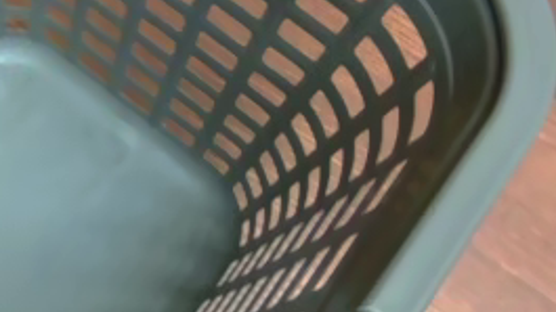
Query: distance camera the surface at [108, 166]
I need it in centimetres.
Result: 45.3
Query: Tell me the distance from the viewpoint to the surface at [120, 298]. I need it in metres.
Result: 0.423
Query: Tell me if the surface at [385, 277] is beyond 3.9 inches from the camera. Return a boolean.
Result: True
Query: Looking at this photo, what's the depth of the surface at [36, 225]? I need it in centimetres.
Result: 42.5
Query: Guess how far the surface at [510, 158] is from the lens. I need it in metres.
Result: 0.214
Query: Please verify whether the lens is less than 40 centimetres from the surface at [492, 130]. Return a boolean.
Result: True
